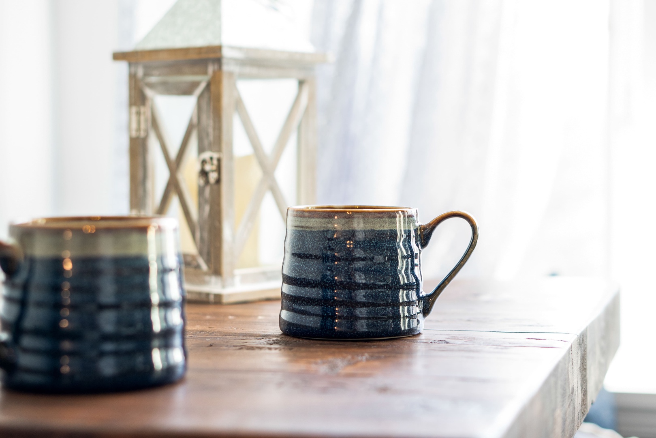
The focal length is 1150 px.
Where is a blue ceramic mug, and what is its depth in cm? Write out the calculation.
Position in the image: (357, 270)
Opposite edges: (283, 286), (473, 247)
Size in the image = √((473 − 283)² + (286 − 247)²) = 194 px
Actual size ≈ 14.1 cm
Distance = focal length × actual size / size in the image = 1150 × 14.1 / 194 = 83.6 cm
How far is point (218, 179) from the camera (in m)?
1.018
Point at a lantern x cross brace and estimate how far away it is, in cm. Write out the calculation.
Position in the image: (267, 162)
Opposite edges: (238, 256), (300, 82)
Size in the image = √((300 − 238)² + (256 − 82)²) = 185 px
Actual size ≈ 16.7 cm
Distance = focal length × actual size / size in the image = 1150 × 16.7 / 185 = 103.8 cm
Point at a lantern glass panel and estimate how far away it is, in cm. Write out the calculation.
Position in the image: (247, 165)
Opposite edges: (261, 265), (267, 80)
Size in the image = √((267 − 261)² + (265 − 80)²) = 185 px
Actual size ≈ 16.9 cm
Distance = focal length × actual size / size in the image = 1150 × 16.9 / 185 = 105.1 cm
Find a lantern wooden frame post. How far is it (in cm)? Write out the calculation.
Position in the image: (218, 146)
Opposite edges: (212, 46), (227, 302)
Size in the image = √((227 − 212)² + (302 − 46)²) = 256 px
Actual size ≈ 22.9 cm
Distance = focal length × actual size / size in the image = 1150 × 22.9 / 256 = 102.9 cm
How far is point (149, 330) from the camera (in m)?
0.717
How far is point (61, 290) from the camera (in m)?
0.706
